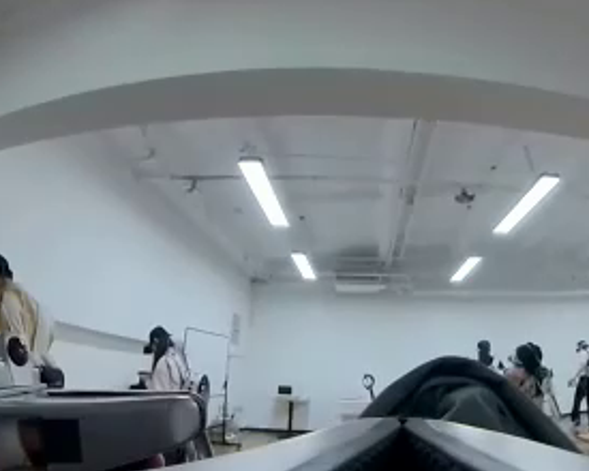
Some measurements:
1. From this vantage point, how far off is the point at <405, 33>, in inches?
roughly 40.6 in
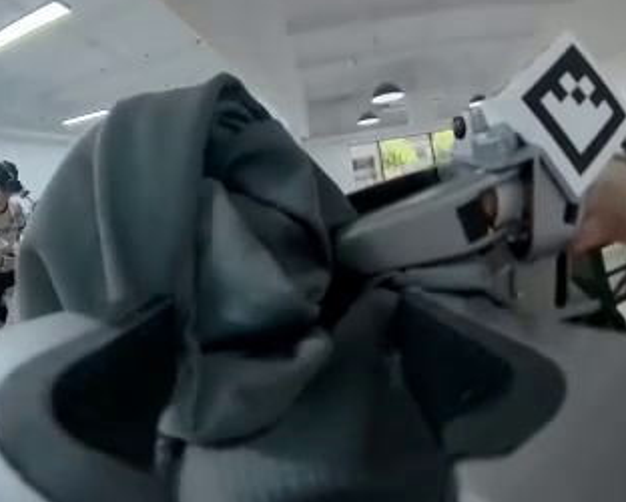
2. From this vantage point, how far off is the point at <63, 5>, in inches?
roughly 54.7 in
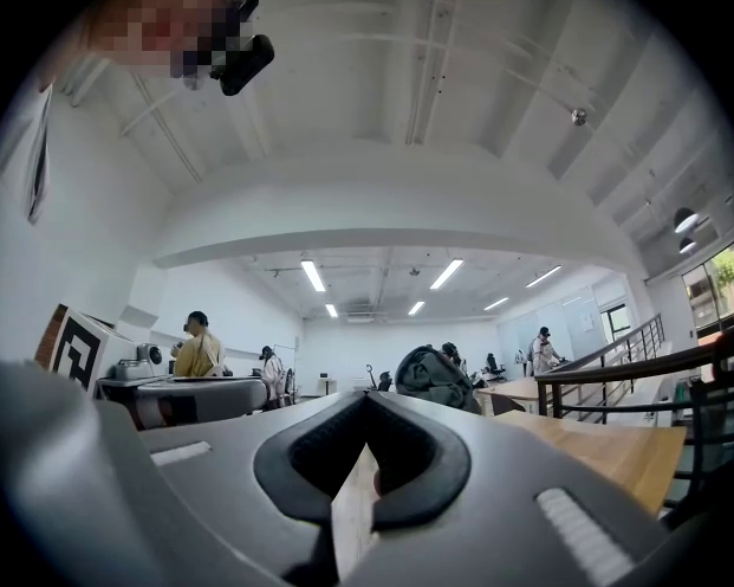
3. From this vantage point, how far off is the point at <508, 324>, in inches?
roughly 208.7 in
